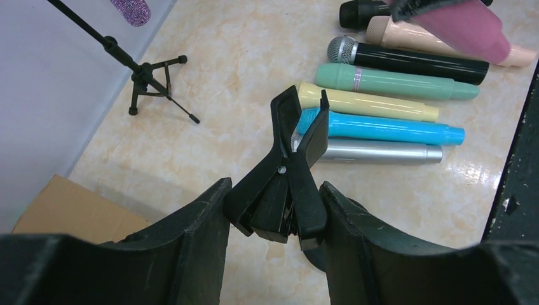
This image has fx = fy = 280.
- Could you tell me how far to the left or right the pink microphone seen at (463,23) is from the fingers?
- Approximately 0.131 m to the right.
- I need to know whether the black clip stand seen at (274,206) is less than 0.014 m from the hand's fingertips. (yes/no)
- no
